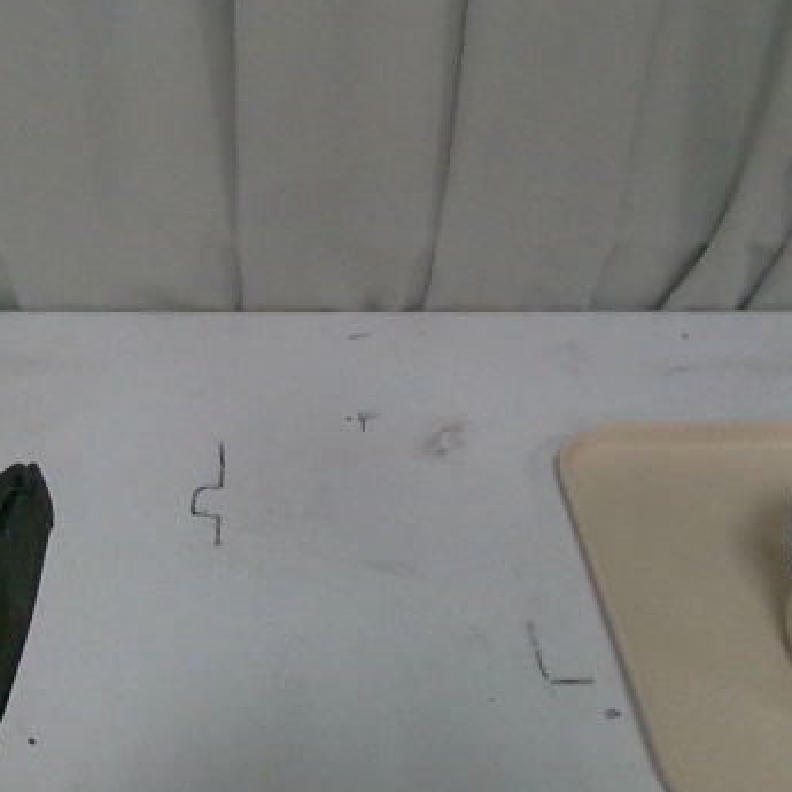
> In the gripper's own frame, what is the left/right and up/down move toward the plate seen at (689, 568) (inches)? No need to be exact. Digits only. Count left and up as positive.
-6, -10
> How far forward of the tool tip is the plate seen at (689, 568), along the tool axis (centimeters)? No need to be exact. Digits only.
22
